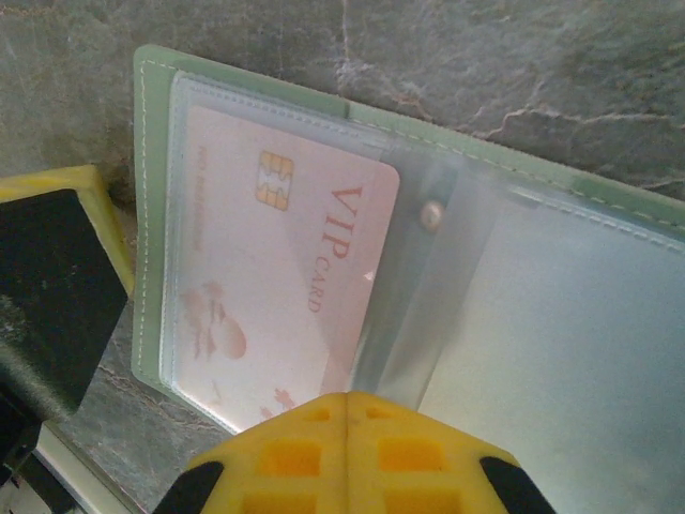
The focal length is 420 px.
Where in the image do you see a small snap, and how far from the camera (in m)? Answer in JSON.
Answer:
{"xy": [430, 215], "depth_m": 0.083}

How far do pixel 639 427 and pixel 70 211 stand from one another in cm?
12.7

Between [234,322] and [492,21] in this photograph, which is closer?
[492,21]

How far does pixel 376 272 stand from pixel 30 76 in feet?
0.463

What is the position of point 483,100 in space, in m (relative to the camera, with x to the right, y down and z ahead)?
(0.024, -0.027, 0.074)

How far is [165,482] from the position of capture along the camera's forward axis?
17.2 cm

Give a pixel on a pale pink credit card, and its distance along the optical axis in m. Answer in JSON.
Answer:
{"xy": [268, 300], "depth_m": 0.109}

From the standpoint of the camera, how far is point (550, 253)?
74mm

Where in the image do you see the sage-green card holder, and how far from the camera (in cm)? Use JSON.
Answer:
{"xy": [153, 181], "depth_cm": 12.0}

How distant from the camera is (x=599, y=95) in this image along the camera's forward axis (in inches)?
2.57

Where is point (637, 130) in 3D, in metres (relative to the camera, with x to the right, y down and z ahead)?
(0.045, -0.019, 0.064)

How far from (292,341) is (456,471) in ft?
0.190

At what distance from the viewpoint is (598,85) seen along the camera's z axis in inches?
2.56

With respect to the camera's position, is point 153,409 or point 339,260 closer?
point 339,260

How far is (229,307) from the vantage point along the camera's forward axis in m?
0.117

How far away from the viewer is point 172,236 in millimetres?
122

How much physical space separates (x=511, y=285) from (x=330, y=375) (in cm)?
5.1

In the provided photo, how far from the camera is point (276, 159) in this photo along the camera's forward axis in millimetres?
97

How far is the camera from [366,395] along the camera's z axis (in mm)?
87

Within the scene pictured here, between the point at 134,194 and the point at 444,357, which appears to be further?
the point at 134,194
